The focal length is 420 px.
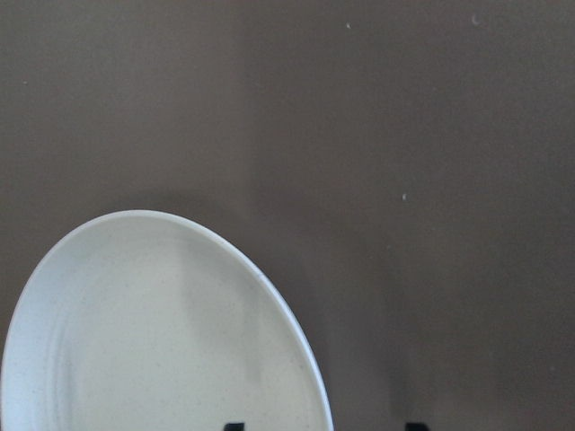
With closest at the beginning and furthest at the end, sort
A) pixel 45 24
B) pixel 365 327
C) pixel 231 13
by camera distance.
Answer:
pixel 365 327 → pixel 231 13 → pixel 45 24

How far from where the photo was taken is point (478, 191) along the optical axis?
0.537 feet

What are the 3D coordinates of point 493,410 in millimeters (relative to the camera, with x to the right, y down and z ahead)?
(79, 75, 159)

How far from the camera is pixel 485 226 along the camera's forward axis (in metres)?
0.162

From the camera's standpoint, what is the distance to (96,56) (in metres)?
0.253

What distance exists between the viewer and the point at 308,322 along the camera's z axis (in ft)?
0.624

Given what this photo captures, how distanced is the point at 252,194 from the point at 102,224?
78 mm

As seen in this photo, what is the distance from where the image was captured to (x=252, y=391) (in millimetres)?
196

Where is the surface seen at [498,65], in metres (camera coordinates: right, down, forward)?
(0.082, -0.058, 0.162)

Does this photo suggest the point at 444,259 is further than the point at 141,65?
No

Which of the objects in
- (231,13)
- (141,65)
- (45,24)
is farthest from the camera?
(45,24)

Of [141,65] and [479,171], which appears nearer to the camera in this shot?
[479,171]

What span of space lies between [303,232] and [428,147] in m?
0.066

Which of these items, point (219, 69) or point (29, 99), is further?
point (29, 99)

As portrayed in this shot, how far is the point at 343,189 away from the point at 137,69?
0.468 ft

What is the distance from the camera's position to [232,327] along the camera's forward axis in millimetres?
202

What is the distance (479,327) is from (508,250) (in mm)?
32

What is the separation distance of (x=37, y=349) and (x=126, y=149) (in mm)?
128

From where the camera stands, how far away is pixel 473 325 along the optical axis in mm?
163

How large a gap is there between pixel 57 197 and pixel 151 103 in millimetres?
91

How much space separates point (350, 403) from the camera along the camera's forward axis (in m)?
0.181

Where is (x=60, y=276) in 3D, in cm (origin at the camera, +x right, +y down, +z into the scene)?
(-12.7, 3.5, 23.1)

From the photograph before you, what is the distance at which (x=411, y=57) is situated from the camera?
17.6 centimetres
